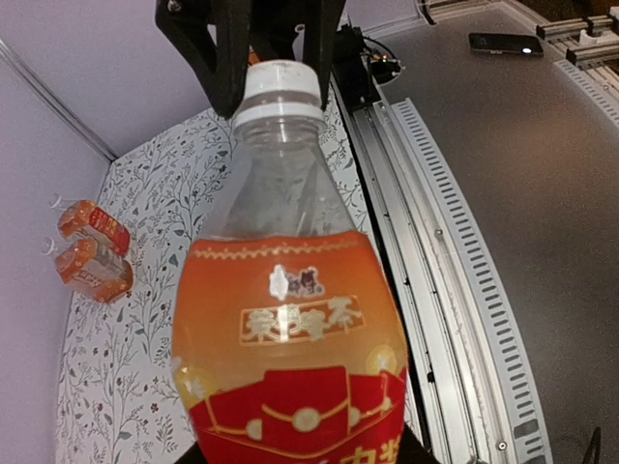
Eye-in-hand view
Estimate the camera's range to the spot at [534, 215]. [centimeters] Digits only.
36.7

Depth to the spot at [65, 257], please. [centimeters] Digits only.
46.3

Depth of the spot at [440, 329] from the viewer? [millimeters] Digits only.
350

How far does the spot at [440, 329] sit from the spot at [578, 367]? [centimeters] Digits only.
17.9

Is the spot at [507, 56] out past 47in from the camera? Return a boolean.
False

